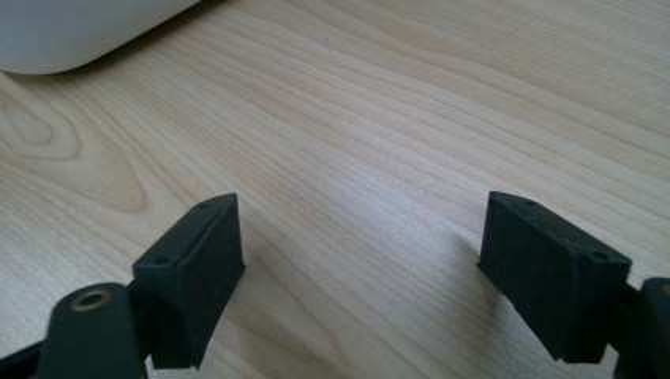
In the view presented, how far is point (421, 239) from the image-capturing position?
11.0 cm

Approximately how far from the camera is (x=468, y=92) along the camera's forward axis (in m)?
0.14

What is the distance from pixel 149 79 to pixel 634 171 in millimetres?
192

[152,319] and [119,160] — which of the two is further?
[119,160]

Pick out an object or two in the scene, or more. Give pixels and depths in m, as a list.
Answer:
- basket [87, 30]: 0.128 m

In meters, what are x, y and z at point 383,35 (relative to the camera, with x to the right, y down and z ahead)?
(0.023, -0.071, 0.158)

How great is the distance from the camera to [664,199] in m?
0.12

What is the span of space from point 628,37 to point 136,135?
220 mm

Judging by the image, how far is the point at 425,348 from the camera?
9.4cm

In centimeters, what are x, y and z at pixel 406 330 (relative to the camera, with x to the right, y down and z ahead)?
(2.0, 4.0, 9.7)

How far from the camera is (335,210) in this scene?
11.5 centimetres

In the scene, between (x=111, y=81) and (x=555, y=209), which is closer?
(x=555, y=209)

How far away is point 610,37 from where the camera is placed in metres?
0.16

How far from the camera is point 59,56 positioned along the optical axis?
0.429 feet

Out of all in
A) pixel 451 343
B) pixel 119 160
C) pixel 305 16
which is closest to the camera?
pixel 451 343

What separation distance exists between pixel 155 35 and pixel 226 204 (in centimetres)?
12.1

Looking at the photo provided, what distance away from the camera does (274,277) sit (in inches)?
4.08

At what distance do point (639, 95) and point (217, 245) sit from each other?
17.4cm
